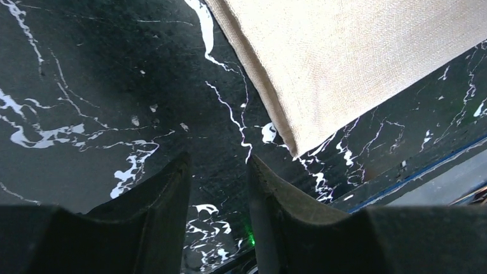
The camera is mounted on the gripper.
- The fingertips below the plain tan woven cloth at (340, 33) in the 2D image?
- Yes
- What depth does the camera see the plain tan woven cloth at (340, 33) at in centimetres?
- ~14.5 cm
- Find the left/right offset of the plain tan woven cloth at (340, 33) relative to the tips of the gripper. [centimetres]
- Right: 6.5 cm
